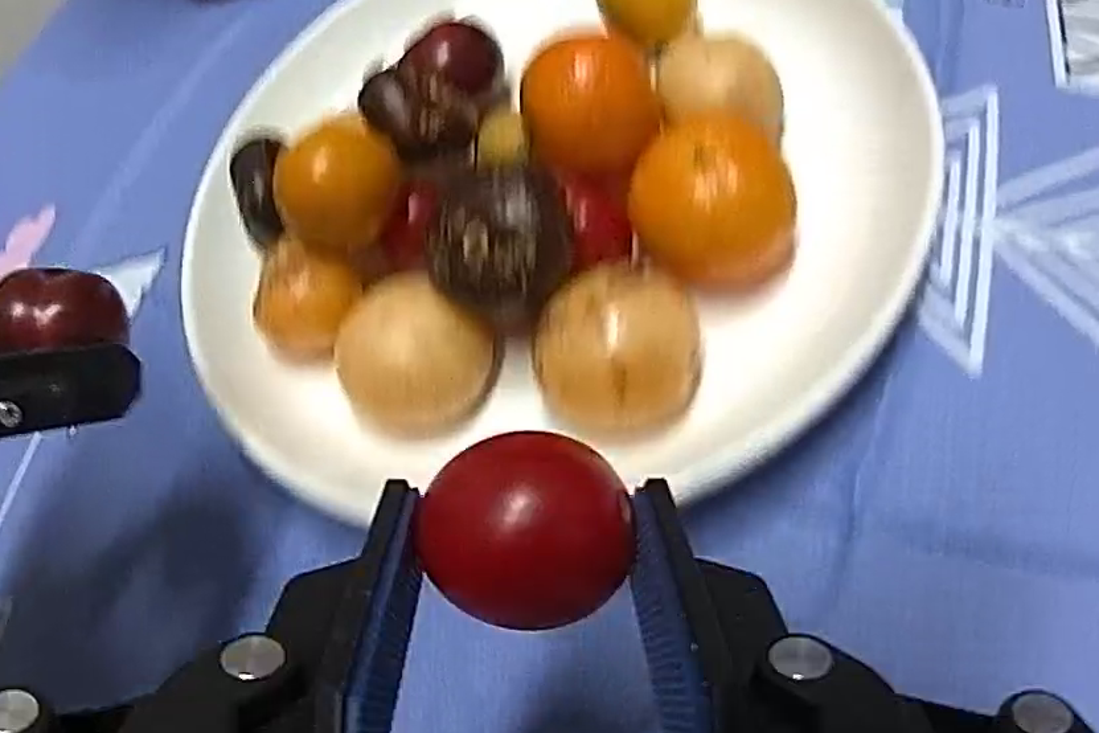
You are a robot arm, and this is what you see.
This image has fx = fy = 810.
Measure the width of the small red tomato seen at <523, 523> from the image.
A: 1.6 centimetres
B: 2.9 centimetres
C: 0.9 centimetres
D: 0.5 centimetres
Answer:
B
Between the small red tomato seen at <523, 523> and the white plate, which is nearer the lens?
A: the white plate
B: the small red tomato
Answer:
B
